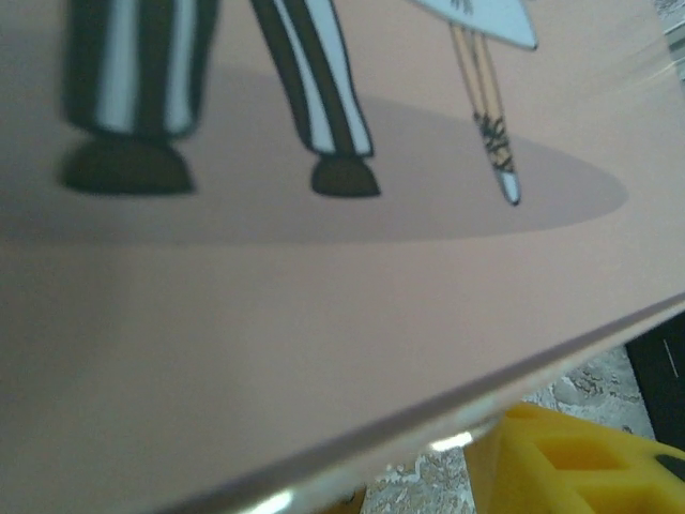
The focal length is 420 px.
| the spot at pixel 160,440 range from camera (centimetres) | 6.6 |
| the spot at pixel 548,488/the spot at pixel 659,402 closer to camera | spot at pixel 548,488 |
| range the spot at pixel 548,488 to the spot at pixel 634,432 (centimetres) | 23.3 |
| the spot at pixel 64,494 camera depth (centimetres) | 5.8 |
